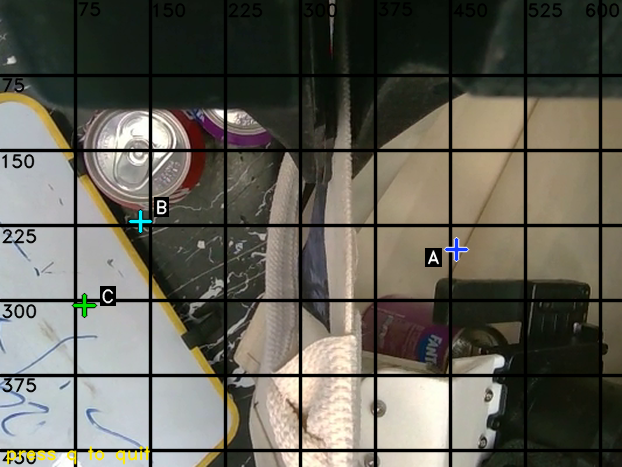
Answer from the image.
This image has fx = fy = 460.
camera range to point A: 381 millimeters.
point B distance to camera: 357 millimeters.
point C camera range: 311 millimeters.
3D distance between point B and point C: 77 millimeters.
